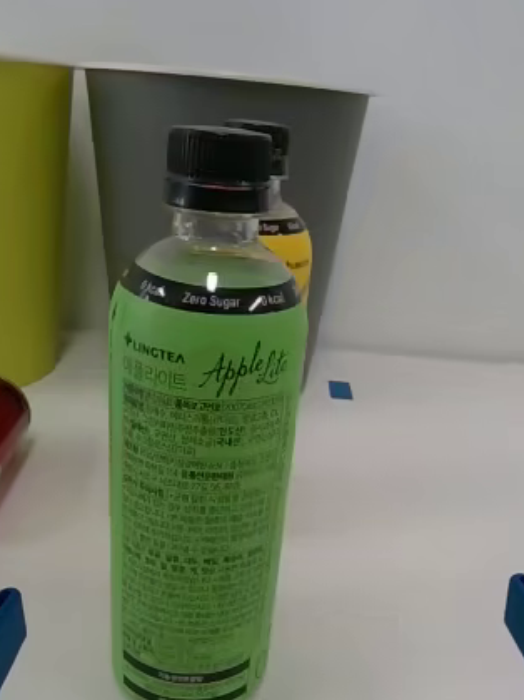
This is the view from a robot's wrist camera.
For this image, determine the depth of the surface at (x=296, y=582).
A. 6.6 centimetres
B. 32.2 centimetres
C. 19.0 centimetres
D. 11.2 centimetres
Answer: B.
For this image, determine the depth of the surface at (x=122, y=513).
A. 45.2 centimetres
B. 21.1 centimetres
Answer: B.
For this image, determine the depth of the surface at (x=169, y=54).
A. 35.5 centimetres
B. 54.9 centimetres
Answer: B.
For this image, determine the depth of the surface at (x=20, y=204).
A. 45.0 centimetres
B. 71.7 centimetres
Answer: A.
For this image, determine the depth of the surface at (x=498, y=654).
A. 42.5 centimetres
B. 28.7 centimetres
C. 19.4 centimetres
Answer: B.
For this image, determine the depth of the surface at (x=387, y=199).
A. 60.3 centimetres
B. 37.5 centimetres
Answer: A.
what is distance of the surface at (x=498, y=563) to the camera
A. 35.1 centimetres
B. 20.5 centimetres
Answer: A.
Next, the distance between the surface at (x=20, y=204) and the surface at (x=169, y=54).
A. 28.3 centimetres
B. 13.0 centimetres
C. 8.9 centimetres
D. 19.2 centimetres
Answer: D.
